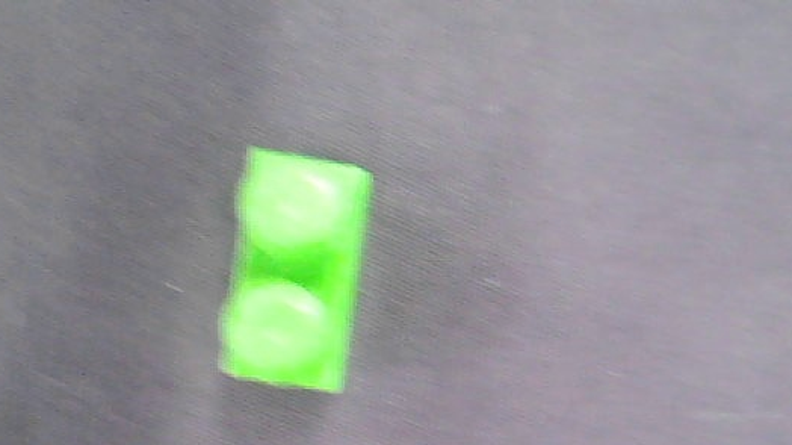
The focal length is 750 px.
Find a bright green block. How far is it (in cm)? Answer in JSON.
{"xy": [297, 270], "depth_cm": 21.0}
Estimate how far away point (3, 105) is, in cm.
23.3
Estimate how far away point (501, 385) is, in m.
0.249
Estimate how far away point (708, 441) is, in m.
0.249
